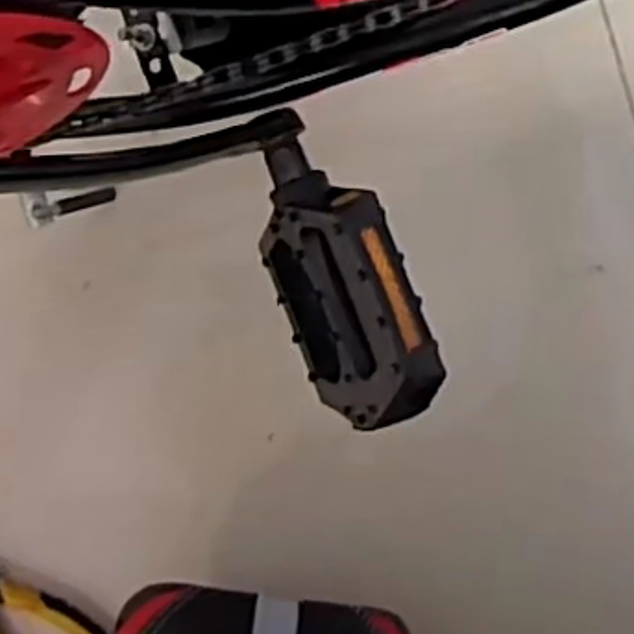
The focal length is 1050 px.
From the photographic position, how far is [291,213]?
1.228 ft

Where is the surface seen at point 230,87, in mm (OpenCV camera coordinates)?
(-36, -95, 435)

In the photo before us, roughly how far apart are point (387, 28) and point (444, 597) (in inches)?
15.34

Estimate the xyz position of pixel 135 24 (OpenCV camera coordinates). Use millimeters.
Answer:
(-84, -136, 491)

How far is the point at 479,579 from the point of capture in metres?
0.687

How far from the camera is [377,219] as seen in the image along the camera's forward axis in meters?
0.350

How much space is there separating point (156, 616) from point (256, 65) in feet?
0.922

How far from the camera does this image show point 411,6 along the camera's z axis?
0.450 meters

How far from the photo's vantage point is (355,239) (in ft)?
1.112

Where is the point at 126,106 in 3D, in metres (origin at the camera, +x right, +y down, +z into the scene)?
(-0.075, -0.083, 0.417)

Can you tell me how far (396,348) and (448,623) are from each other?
0.398m

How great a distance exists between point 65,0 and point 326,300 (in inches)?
6.00

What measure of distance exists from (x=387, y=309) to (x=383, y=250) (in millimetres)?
23

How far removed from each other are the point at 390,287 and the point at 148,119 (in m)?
0.142

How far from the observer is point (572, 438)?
679mm

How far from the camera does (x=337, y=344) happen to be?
0.380 metres

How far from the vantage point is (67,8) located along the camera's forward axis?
0.260 m

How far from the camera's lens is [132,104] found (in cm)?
41.8
